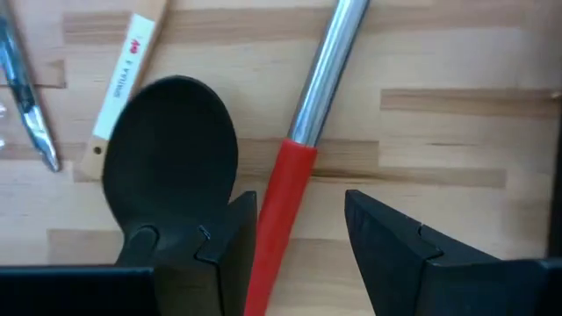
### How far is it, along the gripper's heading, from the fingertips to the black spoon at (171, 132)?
approximately 4 cm

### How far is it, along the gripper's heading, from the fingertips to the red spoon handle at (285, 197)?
approximately 4 cm

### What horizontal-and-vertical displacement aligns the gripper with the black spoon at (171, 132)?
left by 6 cm, up by 2 cm

